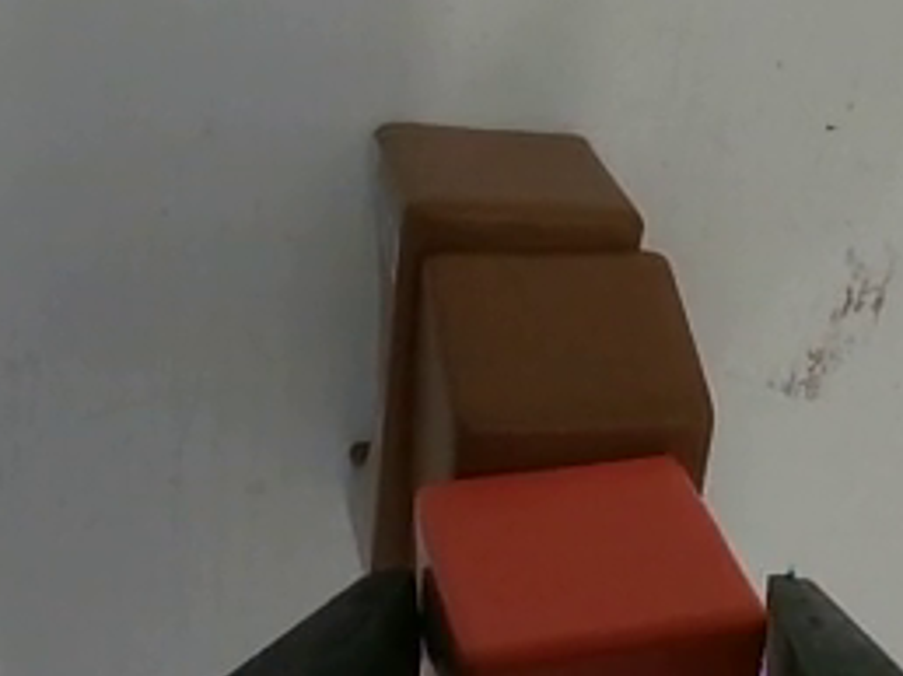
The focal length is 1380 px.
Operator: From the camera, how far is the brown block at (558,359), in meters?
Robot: 0.153 meters.
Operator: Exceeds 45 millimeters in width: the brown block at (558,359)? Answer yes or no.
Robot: No.
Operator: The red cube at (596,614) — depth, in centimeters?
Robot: 12.6 centimeters.
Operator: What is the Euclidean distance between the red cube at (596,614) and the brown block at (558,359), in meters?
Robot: 0.036 meters.
